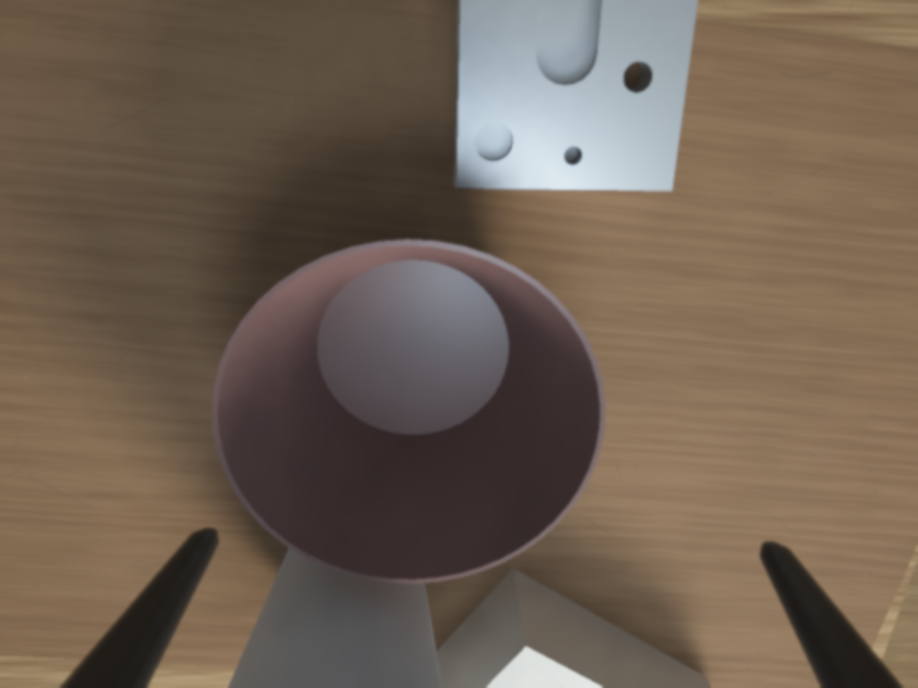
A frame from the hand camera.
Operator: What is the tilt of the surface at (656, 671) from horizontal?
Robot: 90 degrees
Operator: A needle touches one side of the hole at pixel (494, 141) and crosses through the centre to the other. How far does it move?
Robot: 0.5 in
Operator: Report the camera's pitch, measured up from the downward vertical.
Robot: 24 degrees
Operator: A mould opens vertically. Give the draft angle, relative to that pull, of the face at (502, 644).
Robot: 0 degrees
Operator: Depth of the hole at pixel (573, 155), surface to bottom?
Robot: 0.4 in
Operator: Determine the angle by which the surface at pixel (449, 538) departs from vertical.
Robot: 20 degrees
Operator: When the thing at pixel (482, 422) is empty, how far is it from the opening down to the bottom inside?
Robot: 2.3 in
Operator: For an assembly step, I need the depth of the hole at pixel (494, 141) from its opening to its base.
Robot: 0.2 in
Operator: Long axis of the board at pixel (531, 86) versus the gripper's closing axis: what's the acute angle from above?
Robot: 89 degrees
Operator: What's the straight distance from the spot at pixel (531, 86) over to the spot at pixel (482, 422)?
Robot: 4.9 in
